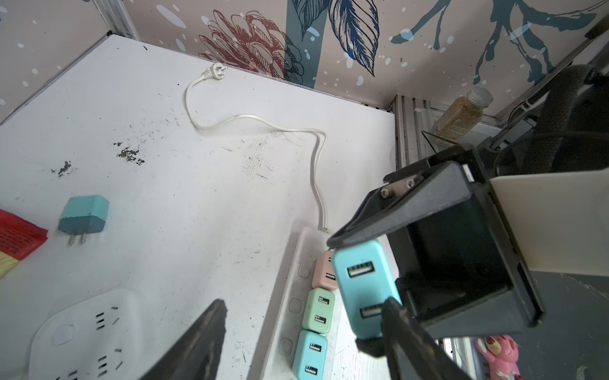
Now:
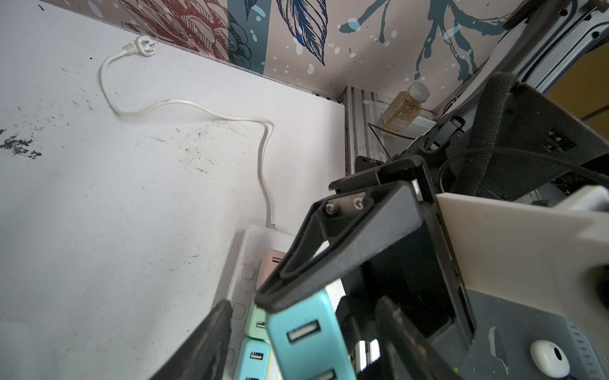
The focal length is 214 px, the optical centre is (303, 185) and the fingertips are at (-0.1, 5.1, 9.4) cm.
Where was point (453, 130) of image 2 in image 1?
[527, 129]
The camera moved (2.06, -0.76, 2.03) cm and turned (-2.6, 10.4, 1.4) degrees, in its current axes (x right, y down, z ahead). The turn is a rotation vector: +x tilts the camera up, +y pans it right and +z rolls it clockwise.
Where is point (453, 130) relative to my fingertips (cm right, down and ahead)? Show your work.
In image 1: (527, 129)
Lens distortion: small
With the camera's turn undone = (527, 129) rotated by (2.6, -10.4, -1.4) degrees = (459, 123)
Parallax in y = 123 - 130 = -7 px, too small to triangulate
Depth ≈ 22.0 cm
Right of the camera ≈ 15.5 cm
Down from the camera ≈ -5.3 cm
Offset = (right, down, depth) - fingertips = (15.5, -5.3, 22.0) - (-0.1, 5.1, 9.4) = (15.6, -10.4, 12.6) cm
Would the fingertips close on that exact spot? no
